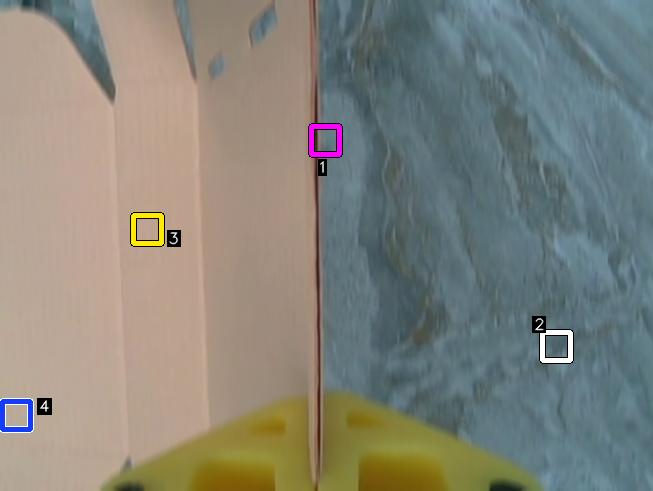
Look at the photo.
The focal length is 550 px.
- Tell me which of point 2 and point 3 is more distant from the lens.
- point 2
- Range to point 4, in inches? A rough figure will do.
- 9 inches
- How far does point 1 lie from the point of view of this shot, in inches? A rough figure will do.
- 13 inches
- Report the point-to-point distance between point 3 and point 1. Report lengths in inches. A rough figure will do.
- 6 inches
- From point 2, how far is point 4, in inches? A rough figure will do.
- 12 inches
